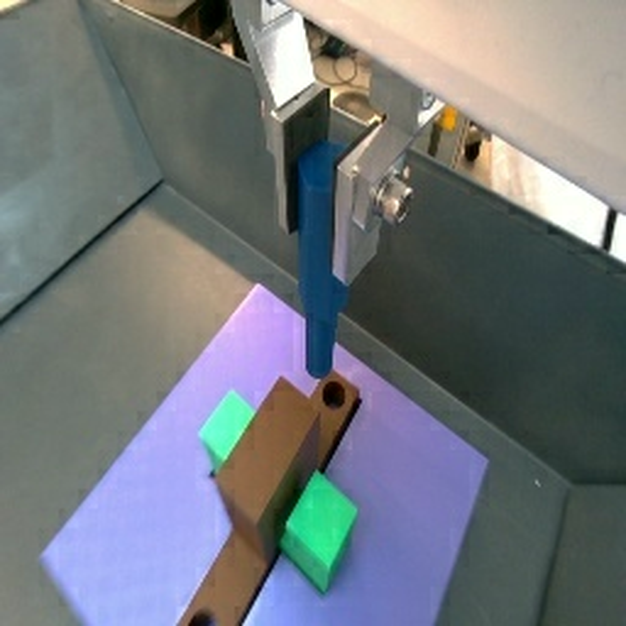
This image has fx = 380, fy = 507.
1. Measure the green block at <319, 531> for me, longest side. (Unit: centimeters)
5.3 cm
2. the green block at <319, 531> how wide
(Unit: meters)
0.034 m
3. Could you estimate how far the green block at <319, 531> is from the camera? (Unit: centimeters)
21.3 cm
